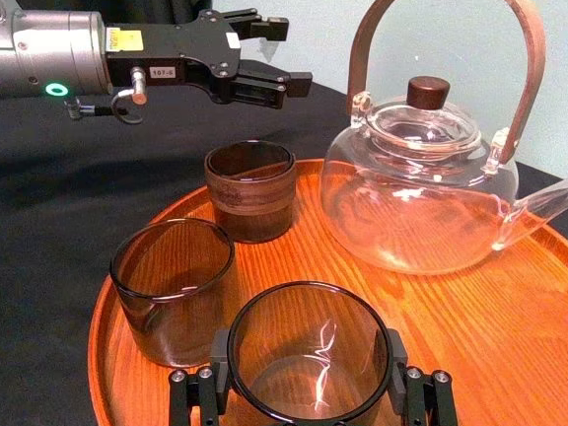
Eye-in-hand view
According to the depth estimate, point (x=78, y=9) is 899 millimeters from the camera.
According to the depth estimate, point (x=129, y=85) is 302 millimeters from the camera.
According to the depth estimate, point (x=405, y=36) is 511 millimeters from the camera.
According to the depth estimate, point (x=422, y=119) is 261 millimeters from the camera.
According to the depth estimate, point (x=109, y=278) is 262 millimeters from the camera.
